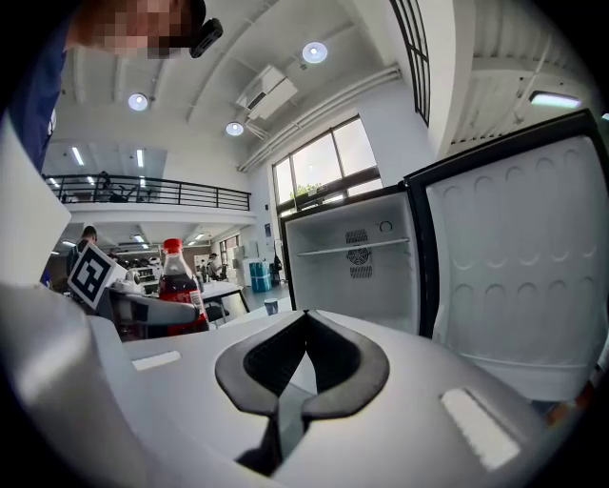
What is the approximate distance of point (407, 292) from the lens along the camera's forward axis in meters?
0.451

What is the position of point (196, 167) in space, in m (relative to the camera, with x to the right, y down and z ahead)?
(-3.662, -2.467, 3.805)

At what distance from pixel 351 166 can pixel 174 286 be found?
162.53 inches

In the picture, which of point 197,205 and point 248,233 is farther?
point 248,233

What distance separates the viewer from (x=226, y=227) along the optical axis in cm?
533.6

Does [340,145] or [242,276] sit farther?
[242,276]

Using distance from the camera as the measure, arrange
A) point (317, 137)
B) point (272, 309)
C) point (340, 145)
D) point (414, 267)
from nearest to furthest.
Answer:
point (414, 267) → point (272, 309) → point (340, 145) → point (317, 137)

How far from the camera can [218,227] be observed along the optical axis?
5095 mm

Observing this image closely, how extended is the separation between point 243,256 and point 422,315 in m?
5.705

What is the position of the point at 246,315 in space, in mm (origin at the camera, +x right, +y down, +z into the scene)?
(-357, 451, 775)

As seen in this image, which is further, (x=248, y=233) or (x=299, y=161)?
(x=248, y=233)

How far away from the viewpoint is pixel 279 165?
16.770 ft

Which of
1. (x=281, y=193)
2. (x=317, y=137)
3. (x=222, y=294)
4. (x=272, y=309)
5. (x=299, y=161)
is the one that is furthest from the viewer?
(x=281, y=193)

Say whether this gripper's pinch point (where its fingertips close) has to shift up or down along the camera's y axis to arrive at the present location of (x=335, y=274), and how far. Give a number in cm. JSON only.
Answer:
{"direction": "down", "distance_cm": 9.6}

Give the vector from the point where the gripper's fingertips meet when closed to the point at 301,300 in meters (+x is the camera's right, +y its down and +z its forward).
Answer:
(-0.011, 0.161, 0.388)

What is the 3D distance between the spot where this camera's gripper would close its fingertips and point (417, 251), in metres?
0.311

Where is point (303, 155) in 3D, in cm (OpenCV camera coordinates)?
(-10.5, -287.6, 443.8)

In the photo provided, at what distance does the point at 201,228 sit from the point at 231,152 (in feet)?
10.394

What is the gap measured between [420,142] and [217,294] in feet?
14.278

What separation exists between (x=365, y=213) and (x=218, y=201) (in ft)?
17.617

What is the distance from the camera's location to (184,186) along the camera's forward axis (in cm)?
354.8

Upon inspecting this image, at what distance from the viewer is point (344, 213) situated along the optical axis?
0.434 metres

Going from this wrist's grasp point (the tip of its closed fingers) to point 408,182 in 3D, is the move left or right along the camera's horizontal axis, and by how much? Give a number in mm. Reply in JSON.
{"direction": "right", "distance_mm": 221}

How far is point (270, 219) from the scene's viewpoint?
491.9cm

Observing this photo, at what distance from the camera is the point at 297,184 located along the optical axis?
4638 millimetres

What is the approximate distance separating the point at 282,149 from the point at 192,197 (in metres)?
3.431

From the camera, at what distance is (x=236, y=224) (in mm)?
5087
